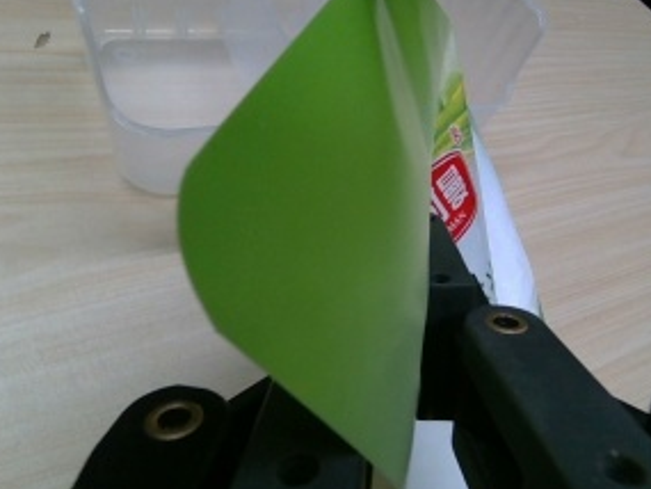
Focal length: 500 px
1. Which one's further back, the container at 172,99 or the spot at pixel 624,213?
the spot at pixel 624,213
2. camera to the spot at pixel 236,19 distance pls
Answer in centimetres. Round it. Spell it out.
thirty-one centimetres
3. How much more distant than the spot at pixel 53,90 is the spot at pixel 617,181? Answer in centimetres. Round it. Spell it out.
ten centimetres
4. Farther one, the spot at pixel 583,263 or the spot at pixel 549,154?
the spot at pixel 549,154
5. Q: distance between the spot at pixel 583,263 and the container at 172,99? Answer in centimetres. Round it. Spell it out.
twenty-six centimetres
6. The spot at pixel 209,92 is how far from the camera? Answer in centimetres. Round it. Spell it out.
thirty centimetres
